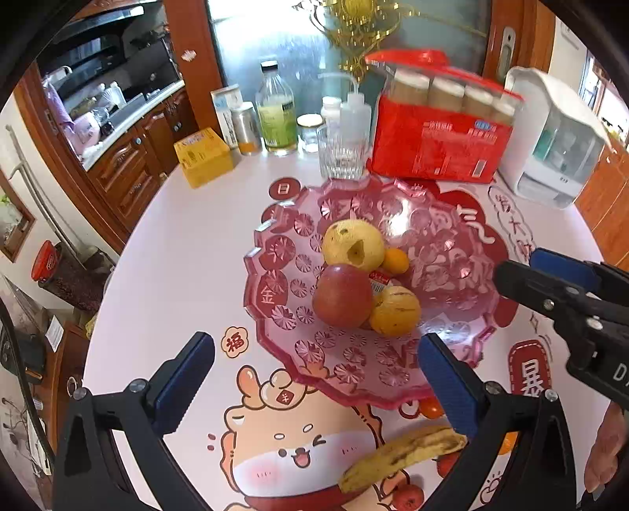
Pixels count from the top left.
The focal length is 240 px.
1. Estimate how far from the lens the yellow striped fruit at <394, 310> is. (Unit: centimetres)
Roughly 22 centimetres from the viewpoint.
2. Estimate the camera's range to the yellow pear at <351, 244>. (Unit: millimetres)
The camera is 260 millimetres from the yellow pear at <351, 244>.
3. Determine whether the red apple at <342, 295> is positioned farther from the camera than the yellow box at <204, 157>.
nope
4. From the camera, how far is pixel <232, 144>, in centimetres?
I'd say 49 centimetres.
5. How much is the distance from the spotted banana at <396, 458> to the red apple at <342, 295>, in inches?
~7 inches
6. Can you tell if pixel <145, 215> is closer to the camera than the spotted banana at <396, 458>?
nope
